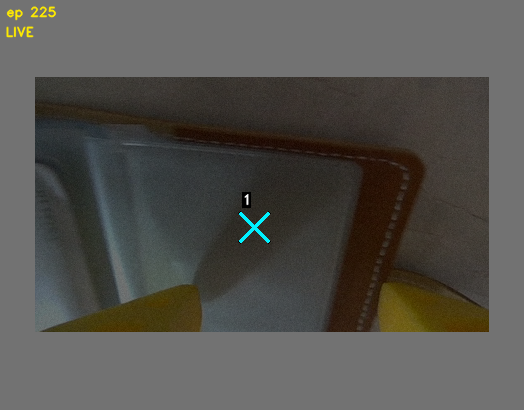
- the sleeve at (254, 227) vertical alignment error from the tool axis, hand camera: Up: 19 mm.
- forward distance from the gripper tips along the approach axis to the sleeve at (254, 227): 9 mm.
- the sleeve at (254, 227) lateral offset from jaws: Left: 10 mm.
